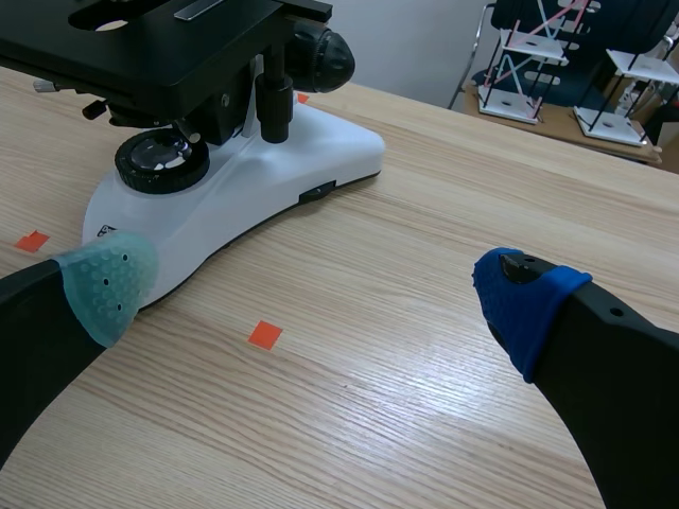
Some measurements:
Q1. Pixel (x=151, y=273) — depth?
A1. About 11.3 cm.

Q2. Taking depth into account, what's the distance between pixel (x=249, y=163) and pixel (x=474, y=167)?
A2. About 27.0 cm.

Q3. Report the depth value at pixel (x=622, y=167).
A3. About 51.8 cm.

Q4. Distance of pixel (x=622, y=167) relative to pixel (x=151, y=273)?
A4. About 58.1 cm.

